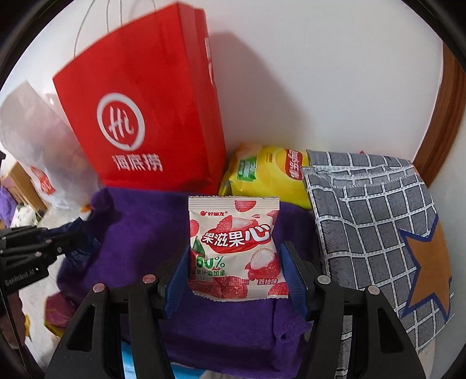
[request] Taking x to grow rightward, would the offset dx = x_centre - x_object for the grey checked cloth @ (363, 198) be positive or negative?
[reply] negative
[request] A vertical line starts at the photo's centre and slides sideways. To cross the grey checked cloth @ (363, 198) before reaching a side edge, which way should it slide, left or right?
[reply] right
